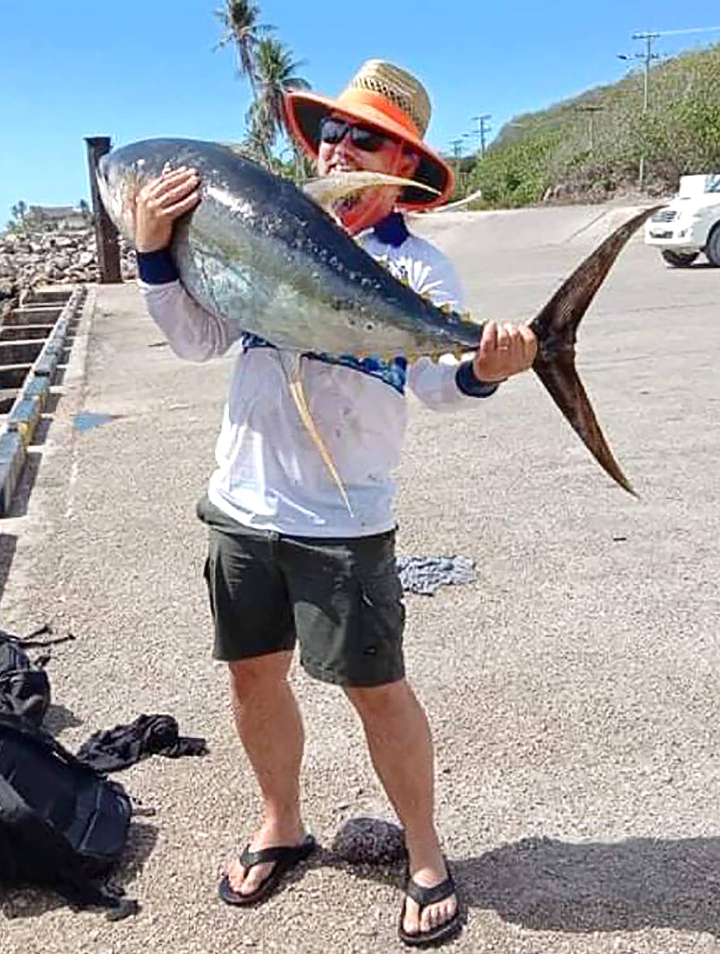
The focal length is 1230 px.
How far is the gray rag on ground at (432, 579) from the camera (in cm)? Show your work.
Edge pixels: (398, 575), (476, 575)
True size ~ 36.4 cm
Apparent size = 476 - 398 = 78 px
Depth = focal length * true size / apparent size = 1230 * 36.4 / 78 = 574.0 cm
